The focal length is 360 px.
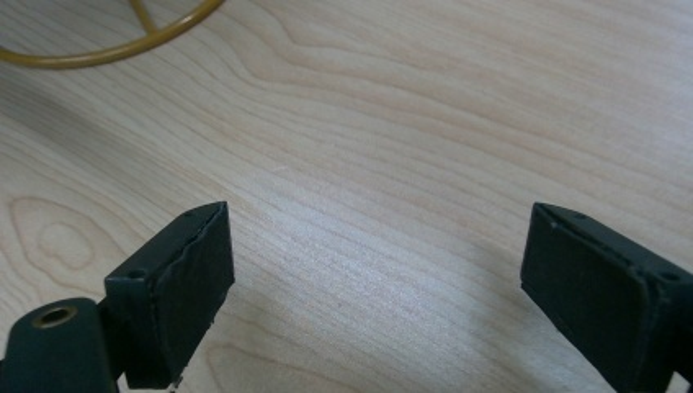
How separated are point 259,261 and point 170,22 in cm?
13.3

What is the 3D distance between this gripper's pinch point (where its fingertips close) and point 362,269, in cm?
1.8

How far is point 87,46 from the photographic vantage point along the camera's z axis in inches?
6.63

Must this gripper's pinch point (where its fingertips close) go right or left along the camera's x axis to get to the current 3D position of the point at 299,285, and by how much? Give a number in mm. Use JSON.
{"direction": "left", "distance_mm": 24}

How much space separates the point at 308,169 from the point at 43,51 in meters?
0.148

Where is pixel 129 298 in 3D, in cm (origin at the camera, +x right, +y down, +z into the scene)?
(-3.5, 1.7, 5.8)

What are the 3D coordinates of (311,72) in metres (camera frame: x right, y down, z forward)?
(-0.015, -0.053, 0.153)

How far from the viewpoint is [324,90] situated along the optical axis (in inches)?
5.82

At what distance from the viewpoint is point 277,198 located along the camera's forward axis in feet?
0.418

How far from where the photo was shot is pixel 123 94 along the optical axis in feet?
0.505

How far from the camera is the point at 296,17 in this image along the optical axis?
0.168 meters

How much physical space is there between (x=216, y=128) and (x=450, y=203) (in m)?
0.095

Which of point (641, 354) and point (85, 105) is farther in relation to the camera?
point (85, 105)

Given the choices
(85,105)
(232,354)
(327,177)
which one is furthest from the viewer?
(85,105)

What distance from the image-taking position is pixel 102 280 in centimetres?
11.8

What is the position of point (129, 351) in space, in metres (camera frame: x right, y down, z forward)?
(-0.037, 0.026, 0.060)

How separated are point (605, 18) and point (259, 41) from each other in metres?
0.155

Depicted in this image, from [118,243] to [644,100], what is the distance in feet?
0.665

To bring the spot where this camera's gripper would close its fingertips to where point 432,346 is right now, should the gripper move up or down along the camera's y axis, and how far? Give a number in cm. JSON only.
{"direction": "down", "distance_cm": 3.7}

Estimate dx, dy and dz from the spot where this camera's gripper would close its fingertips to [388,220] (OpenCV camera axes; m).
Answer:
(0.006, 0.002, 0.009)

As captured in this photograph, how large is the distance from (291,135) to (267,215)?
0.112 feet

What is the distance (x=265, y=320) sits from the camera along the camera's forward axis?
0.110m

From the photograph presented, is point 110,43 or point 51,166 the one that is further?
point 110,43

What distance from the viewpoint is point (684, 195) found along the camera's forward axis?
119 millimetres

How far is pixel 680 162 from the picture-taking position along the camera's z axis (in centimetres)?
12.4

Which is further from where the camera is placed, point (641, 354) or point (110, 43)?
point (110, 43)

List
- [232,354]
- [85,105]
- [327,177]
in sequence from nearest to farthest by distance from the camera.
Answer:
[232,354] < [327,177] < [85,105]
